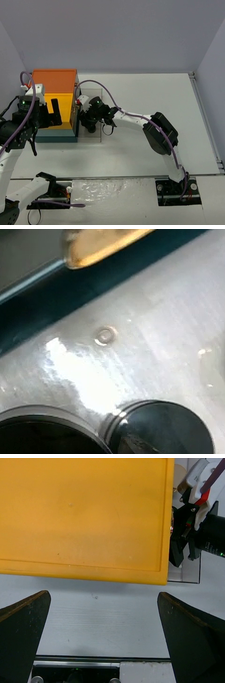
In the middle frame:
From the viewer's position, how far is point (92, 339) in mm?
210

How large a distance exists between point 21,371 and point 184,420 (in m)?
0.084

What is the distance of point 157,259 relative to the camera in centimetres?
22.2

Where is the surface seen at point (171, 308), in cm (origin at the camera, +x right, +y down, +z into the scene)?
(2.9, -1.7, 21.8)

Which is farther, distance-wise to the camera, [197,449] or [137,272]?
[137,272]

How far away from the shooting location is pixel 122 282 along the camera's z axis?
0.217 m

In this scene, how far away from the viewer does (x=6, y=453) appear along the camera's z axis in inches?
4.20

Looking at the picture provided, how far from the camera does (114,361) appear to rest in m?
0.210

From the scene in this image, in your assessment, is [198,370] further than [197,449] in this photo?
Yes

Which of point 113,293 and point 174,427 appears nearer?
point 174,427

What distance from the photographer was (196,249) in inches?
8.88

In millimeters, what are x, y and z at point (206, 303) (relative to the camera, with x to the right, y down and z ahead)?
(47, -19, 221)

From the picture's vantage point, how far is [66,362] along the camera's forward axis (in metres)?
0.206

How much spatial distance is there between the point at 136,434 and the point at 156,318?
0.234ft

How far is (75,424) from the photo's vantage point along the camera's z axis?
0.375 ft

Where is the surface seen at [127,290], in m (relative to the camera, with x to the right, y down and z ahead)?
(0.007, -0.026, 0.217)

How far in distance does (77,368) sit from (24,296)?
0.154ft

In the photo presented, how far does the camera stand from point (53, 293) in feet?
0.690

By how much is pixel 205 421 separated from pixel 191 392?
16mm

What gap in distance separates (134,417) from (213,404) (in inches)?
2.37

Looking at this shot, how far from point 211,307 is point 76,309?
70mm
